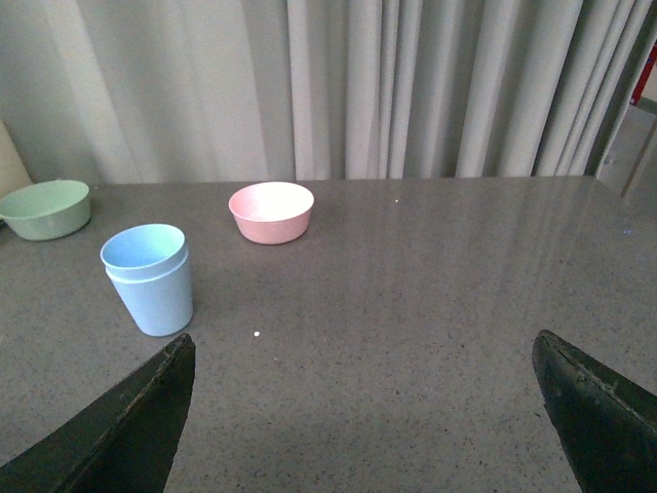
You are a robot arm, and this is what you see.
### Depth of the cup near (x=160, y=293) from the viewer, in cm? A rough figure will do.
39 cm

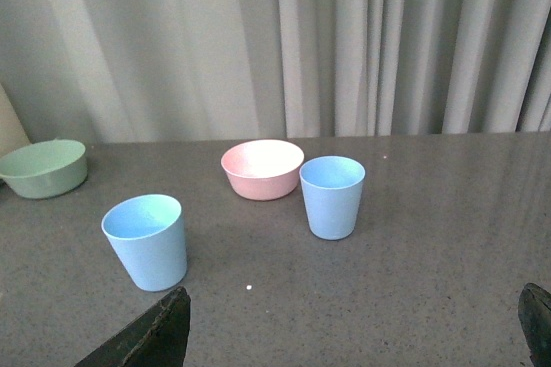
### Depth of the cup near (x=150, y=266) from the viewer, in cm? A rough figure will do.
40 cm

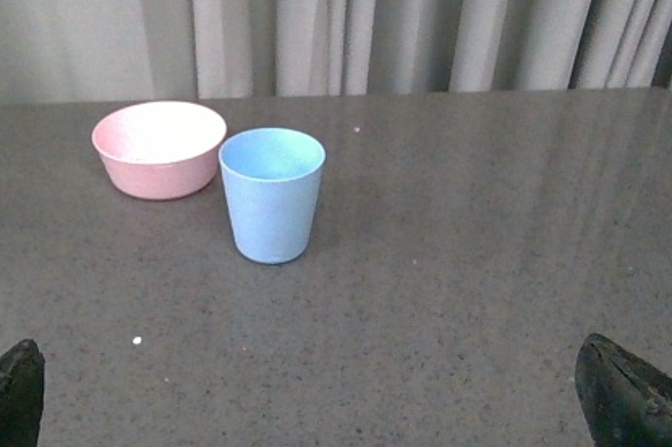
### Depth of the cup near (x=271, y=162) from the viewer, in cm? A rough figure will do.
50 cm

